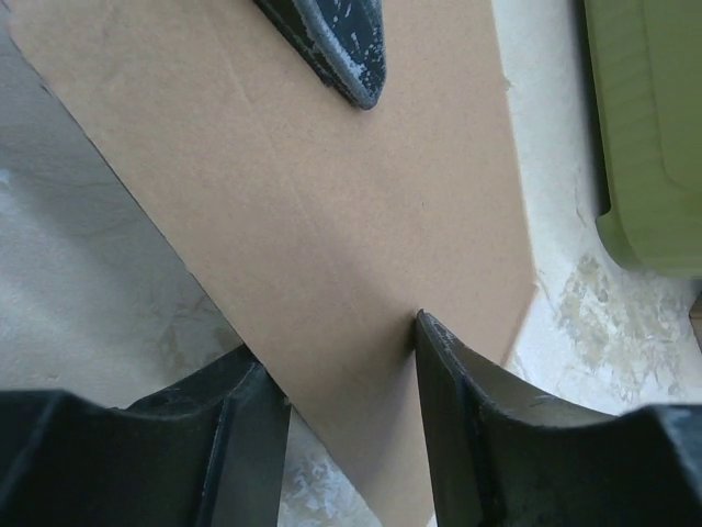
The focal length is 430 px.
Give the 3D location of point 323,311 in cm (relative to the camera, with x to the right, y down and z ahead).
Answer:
(-1.0, 1.1, 12.0)

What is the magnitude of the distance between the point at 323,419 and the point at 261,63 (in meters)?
0.096

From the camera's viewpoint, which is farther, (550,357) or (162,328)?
(550,357)

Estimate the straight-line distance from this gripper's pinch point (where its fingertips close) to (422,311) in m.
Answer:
0.024

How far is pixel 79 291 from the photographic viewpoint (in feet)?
0.564

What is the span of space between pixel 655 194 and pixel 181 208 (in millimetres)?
345

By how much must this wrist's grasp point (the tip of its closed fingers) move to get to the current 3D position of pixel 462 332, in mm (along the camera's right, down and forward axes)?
(48, 10, 46)

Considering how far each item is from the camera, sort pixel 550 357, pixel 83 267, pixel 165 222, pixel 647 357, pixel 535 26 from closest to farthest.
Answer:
pixel 165 222 → pixel 83 267 → pixel 550 357 → pixel 535 26 → pixel 647 357

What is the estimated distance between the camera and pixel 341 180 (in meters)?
0.121

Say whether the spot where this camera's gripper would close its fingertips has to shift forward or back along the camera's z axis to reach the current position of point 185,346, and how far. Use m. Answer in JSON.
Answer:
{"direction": "forward", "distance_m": 0.042}

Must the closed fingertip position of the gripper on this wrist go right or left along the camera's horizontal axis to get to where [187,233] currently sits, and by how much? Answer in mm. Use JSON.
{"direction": "left", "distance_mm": 33}

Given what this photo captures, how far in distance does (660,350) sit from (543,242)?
0.194 metres

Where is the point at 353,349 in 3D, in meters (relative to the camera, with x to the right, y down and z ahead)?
(-0.002, 0.025, 0.135)

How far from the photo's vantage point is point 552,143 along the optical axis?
1.130 feet

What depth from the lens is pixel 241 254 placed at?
0.098m

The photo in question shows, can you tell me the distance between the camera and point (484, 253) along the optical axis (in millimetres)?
206

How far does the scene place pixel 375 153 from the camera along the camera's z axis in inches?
5.17

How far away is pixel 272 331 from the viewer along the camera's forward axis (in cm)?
10.7

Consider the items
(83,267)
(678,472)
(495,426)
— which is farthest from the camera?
(83,267)

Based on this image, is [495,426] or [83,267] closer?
[495,426]

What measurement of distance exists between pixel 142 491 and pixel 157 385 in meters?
0.149

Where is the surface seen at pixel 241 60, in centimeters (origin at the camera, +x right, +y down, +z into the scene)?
(-2.5, -4.5, 9.1)

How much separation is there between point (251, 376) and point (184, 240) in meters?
0.031

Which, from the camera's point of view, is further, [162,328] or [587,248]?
[587,248]

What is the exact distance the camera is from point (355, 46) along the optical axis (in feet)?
0.325

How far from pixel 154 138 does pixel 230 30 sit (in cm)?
2.8

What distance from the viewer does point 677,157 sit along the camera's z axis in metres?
0.299
